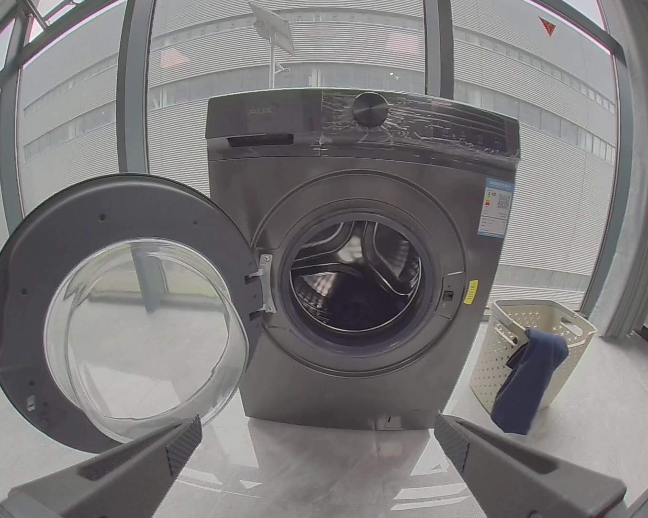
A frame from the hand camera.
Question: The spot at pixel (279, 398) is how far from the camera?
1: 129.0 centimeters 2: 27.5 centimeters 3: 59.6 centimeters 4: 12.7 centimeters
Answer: 3: 59.6 centimeters

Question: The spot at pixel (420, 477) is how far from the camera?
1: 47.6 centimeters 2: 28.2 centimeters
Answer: 1: 47.6 centimeters

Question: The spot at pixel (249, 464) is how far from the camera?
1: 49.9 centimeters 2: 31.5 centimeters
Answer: 1: 49.9 centimeters

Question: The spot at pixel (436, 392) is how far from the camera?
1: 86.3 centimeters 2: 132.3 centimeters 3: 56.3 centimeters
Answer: 3: 56.3 centimeters

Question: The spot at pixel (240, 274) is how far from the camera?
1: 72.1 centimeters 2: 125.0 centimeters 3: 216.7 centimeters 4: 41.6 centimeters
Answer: 4: 41.6 centimeters

